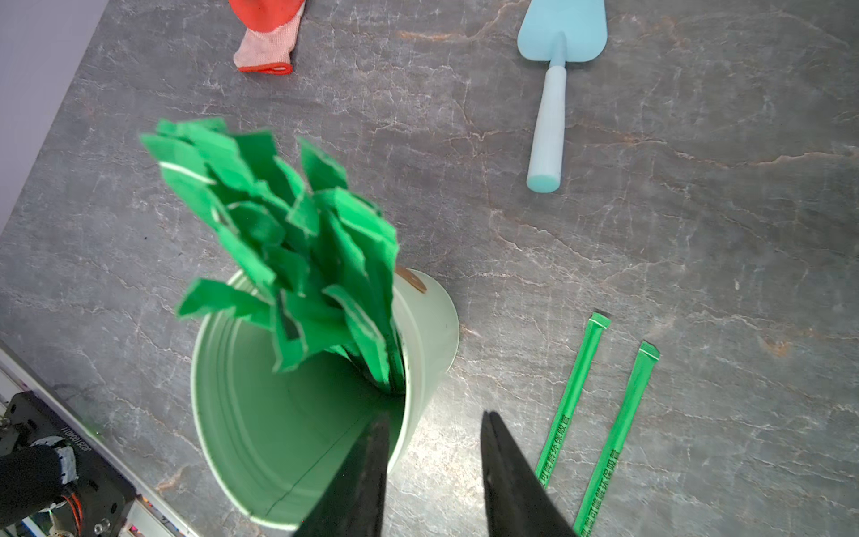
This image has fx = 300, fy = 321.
[request] how far sideways is the green straw at (648, 355) from the tool tip
Reply in plain English.
[reply] Lining my fingers up with the green straw at (648, 355) takes a sideways move of 168 mm right.
[request] How much further along its pointing direction must the tool tip go to reach the level of the green straw at (648, 355)? Reply in plain English.
[reply] Looking down the gripper's axis, the fingertips are behind the green straw at (648, 355) by 119 mm.
